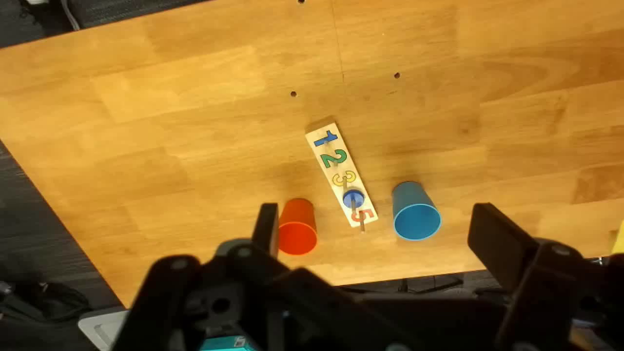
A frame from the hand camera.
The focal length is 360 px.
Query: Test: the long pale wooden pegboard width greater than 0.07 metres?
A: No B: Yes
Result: A
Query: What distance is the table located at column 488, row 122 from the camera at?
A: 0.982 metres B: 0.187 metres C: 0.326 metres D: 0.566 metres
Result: D
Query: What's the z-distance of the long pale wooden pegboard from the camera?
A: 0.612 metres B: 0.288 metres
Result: A
